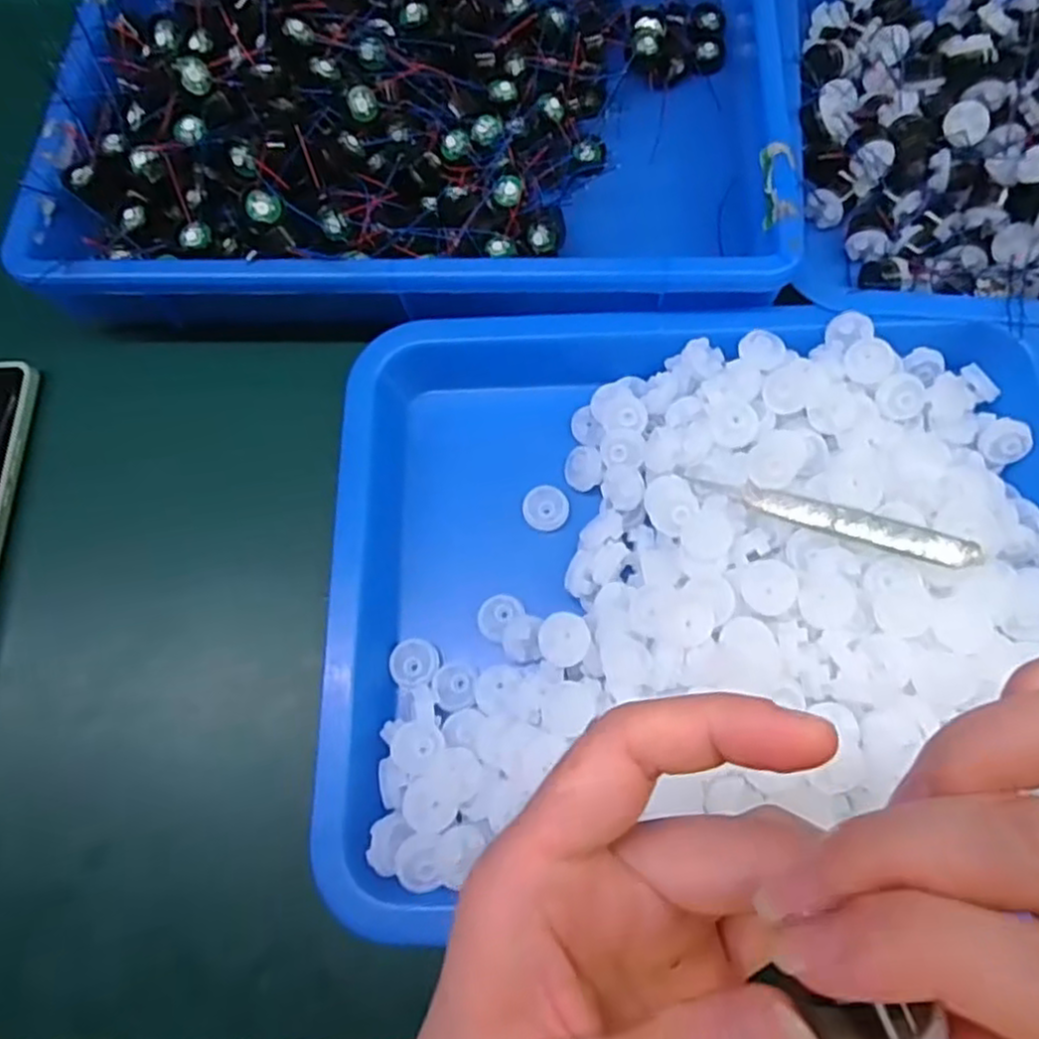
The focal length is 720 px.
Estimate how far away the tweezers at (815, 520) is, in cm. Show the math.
Edge pixels: (683, 477), (983, 558)
Real size across the view ≈ 12.6 cm
Size in pixels = √((983 − 683)² + (558 − 477)²) = 311 px
Distance = focal length × real size ÷ size in pixels = 720 × 12.6 ÷ 311 = 29.2 cm
